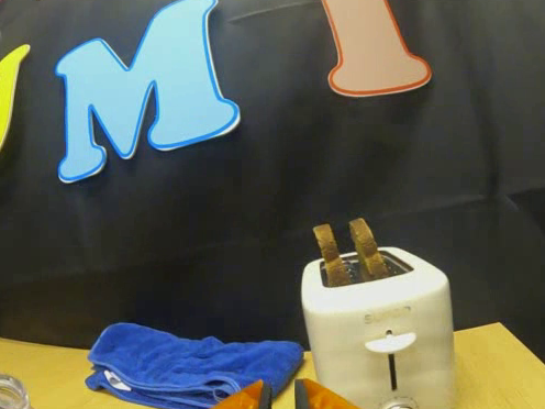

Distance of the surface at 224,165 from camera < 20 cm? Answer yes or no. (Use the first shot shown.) No.
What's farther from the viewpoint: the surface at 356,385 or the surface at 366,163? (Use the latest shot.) The surface at 366,163.
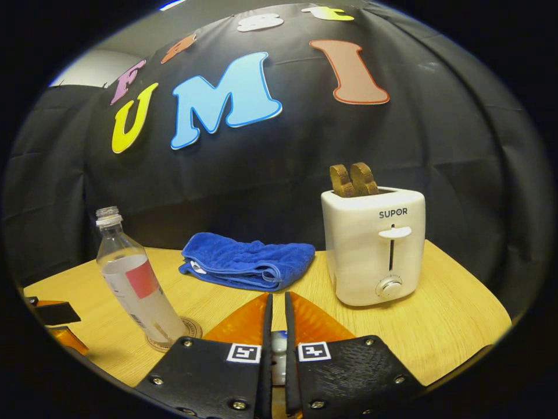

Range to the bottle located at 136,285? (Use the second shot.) About 12.0 cm.
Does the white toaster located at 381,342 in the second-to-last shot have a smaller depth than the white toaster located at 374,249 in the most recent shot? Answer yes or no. No.
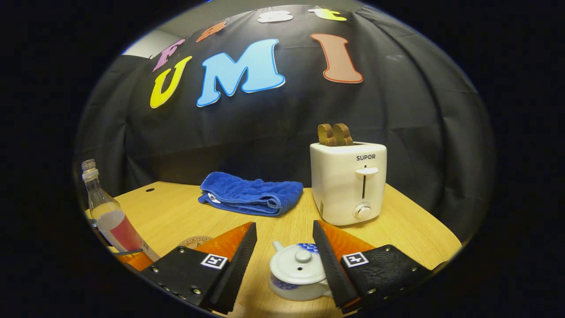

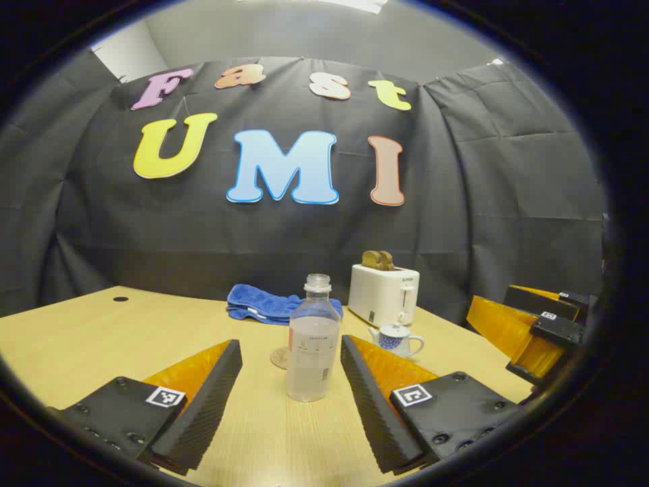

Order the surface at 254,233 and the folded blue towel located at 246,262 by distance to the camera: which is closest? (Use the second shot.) The folded blue towel located at 246,262.
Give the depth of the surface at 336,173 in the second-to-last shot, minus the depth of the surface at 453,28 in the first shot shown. -24.6 cm.
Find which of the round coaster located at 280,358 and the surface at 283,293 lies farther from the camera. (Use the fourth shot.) The surface at 283,293.
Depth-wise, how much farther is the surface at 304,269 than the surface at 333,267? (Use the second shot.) About 8.4 cm.
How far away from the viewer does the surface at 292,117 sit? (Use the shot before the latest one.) About 41.8 cm.
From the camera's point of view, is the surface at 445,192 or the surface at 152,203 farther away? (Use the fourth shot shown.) The surface at 445,192.
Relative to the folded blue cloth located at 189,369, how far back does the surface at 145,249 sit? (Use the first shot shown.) About 11.8 cm.
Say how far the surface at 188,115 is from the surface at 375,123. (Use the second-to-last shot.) About 70.2 cm.
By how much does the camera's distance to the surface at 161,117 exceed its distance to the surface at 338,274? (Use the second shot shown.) About 24.7 cm.
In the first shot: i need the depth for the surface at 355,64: About 47.5 cm.
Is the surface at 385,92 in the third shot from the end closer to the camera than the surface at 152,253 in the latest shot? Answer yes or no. Yes.
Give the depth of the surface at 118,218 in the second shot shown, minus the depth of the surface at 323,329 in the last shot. -8.8 cm.
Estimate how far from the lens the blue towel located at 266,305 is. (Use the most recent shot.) About 58.2 cm.
